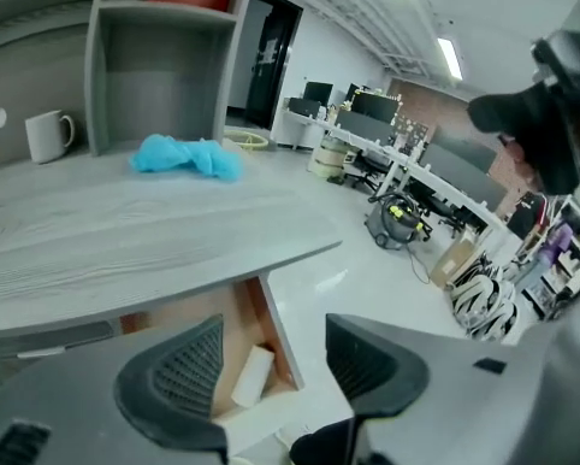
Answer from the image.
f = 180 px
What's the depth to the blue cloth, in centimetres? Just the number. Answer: 23.3
